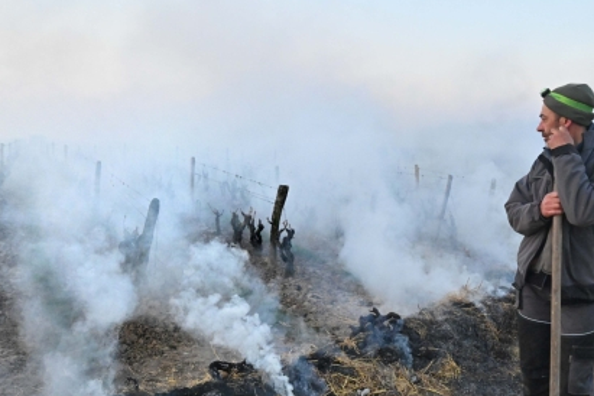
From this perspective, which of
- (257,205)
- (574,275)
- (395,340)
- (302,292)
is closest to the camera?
(574,275)

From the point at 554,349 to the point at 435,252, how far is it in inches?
422

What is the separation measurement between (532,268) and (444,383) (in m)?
2.91

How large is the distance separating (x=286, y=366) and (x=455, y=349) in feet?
8.19

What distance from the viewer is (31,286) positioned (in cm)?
852

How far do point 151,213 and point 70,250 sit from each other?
6.32 ft

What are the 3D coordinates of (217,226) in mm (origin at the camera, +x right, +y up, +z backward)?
(-2280, -821, -14066)

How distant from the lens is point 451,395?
535cm

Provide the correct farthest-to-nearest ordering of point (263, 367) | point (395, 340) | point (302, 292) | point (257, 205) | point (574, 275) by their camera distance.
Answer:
point (257, 205) > point (302, 292) > point (395, 340) > point (263, 367) > point (574, 275)

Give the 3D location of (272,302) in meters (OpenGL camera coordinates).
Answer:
(-0.45, -1.94, -9.01)

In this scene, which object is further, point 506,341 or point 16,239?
point 16,239

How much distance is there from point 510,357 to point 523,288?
3902mm

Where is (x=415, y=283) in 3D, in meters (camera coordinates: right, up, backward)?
(2.38, -1.74, -9.88)

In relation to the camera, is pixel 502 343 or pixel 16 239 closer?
pixel 502 343

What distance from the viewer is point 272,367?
537 centimetres

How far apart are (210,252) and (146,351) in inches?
136

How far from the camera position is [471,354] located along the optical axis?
21.5 feet

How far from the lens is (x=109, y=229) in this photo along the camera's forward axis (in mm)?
11870

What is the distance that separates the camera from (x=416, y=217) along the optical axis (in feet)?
54.8

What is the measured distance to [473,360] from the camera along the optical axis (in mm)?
6374

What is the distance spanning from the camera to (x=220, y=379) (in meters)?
5.14

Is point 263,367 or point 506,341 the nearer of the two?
point 263,367

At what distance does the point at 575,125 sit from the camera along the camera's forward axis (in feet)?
10.1
